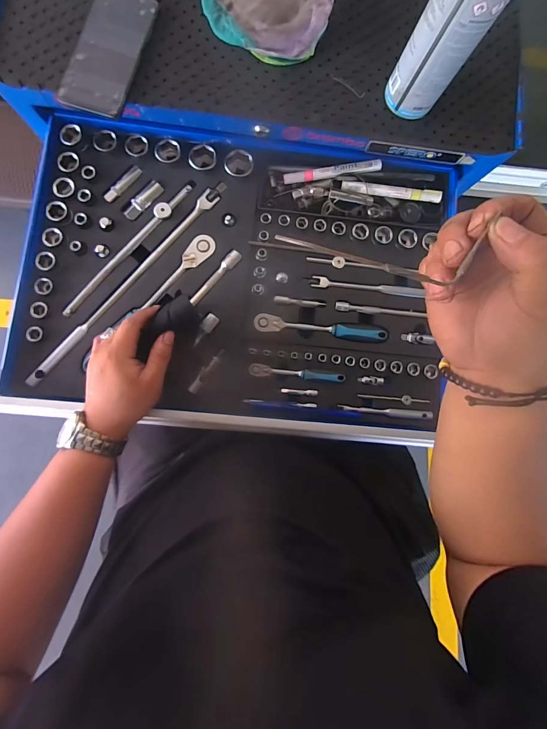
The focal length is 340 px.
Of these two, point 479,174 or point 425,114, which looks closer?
point 425,114

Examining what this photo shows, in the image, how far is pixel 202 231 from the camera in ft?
1.505

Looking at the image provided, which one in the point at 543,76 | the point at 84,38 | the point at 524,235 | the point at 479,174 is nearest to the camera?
the point at 524,235

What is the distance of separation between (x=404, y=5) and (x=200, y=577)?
0.678 meters

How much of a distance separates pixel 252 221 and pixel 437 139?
0.866 ft

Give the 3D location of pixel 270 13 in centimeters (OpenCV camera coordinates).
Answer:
(-0.4, -42.4, 35.3)

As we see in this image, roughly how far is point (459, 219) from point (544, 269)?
0.054 m

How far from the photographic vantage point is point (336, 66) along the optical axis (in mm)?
386

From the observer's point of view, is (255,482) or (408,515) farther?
(408,515)

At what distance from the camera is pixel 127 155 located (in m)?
0.445

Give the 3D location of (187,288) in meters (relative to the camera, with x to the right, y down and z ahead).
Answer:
(-0.121, -0.108, 0.459)

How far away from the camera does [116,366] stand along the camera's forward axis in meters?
0.358

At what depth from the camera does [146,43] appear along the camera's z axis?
0.364m

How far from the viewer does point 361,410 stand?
48.5 centimetres

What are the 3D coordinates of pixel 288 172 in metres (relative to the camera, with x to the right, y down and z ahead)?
(0.021, -0.282, 0.460)

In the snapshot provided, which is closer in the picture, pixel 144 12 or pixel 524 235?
pixel 524 235

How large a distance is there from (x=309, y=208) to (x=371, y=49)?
0.213 meters

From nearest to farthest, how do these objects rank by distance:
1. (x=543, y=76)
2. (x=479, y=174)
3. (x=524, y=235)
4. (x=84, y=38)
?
(x=524, y=235)
(x=84, y=38)
(x=479, y=174)
(x=543, y=76)

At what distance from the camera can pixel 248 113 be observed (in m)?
0.381

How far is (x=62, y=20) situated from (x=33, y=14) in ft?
0.108

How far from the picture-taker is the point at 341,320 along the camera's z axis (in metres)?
0.479

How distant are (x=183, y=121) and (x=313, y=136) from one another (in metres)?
0.189

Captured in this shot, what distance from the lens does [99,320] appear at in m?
0.456
